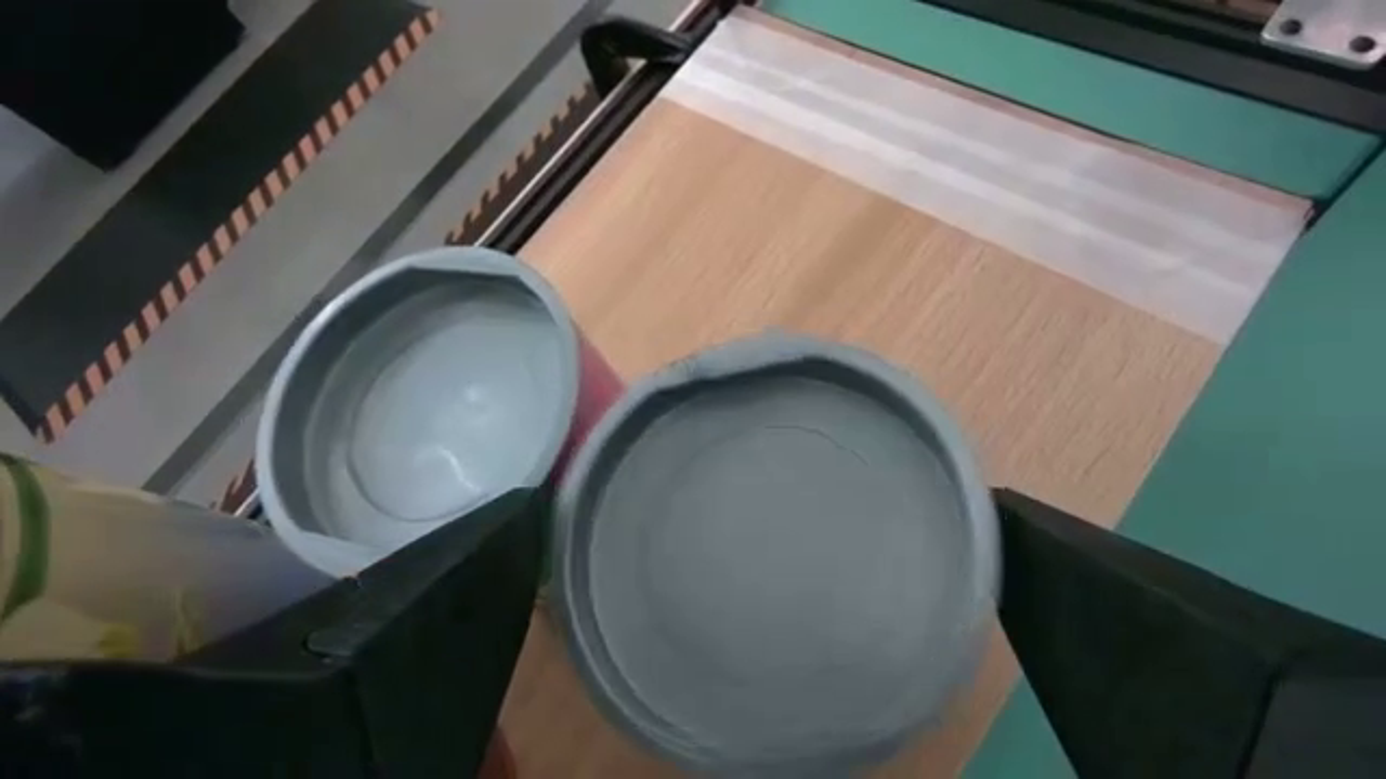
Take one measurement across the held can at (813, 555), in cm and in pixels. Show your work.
Physical size: about 6.3 cm
Edges: (554, 549), (997, 560)
Size in pixels = sqrt((997 - 554)^2 + (560 - 549)^2) = 443 px
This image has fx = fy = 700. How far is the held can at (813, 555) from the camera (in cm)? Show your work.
Distance from the camera = focal length * physical size / size in pixels = 700 * 6.3 / 443 = 10.0 cm
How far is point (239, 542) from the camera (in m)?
0.17
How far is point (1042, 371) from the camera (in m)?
0.18
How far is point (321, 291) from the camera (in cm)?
163.6
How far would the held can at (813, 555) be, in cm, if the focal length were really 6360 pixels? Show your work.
Distance from the camera = focal length * physical size / size in pixels = 6360 * 6.3 / 443 = 90.4 cm
